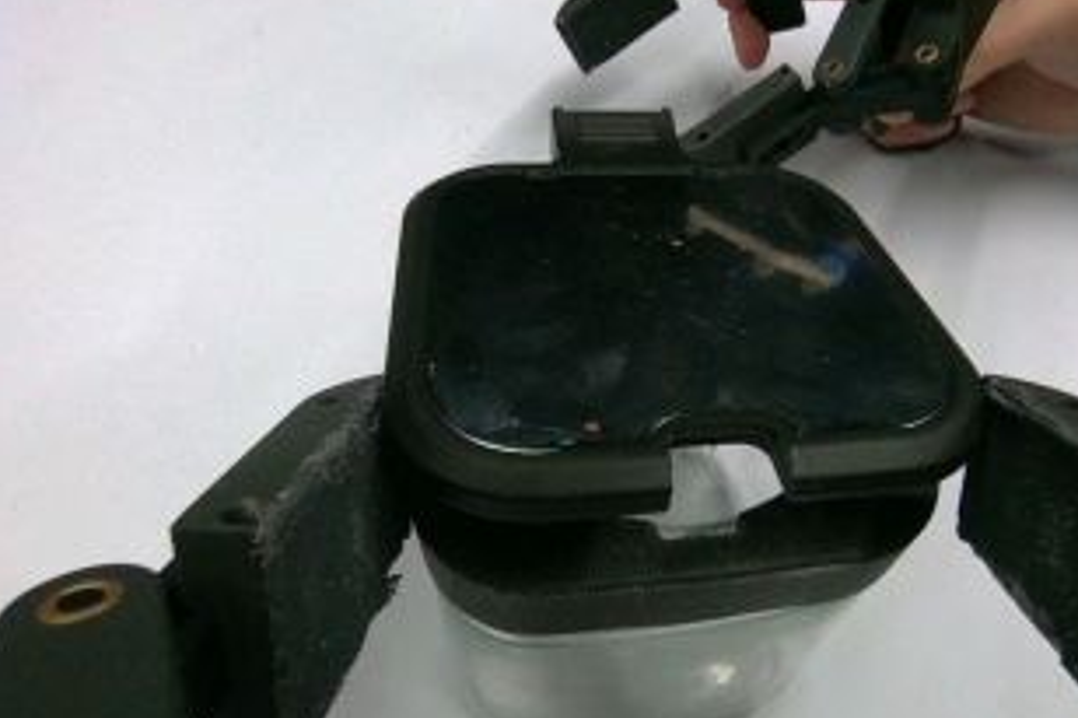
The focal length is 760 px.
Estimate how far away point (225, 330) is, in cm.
21.9
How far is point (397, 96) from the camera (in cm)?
29.5
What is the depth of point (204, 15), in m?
0.320
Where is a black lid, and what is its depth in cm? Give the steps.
Position in the image: (652, 309)
Opposite edges: (390, 343), (953, 343)
Size in the image = 953 − 390 = 563 px
Physical size ≈ 6.9 cm
Distance = focal length × physical size ÷ size in the image = 760 × 6.9 ÷ 563 = 9.3 cm
